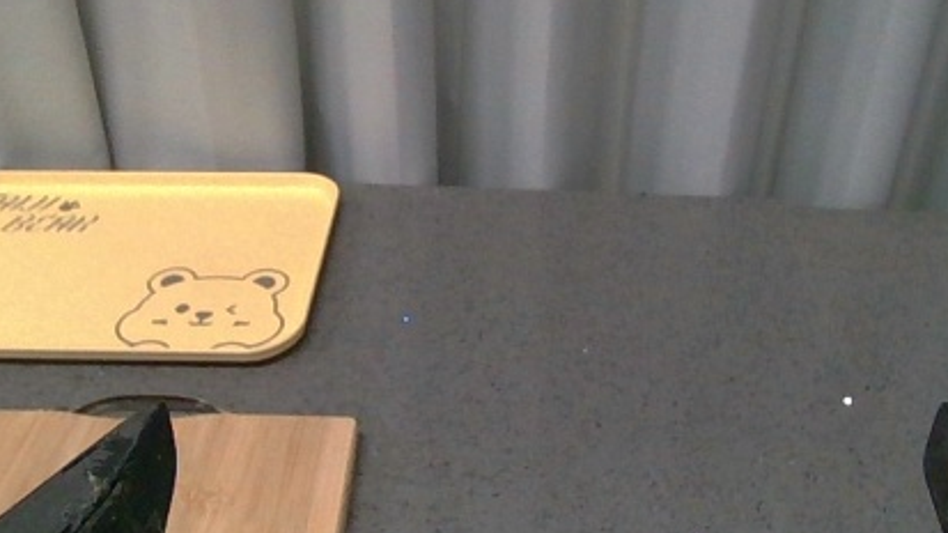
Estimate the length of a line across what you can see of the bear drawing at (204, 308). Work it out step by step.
Real span ~ 9.6 cm
Edge pixels: (134, 307), (279, 311)
Span in pixels = sqrt((279 - 134)**2 + (311 - 307)**2) = 145 px
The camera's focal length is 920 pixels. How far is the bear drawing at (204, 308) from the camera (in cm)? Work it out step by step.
Distance = focal length * real span / span in pixels = 920 * 9.6 / 145 = 60.9 cm
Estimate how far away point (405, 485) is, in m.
0.465
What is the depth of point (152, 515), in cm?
9.3
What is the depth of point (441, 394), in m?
0.526
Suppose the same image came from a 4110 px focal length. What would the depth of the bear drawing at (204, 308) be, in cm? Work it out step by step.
Distance = focal length * real span / span in pixels = 4110 * 9.6 / 145 = 272.1 cm
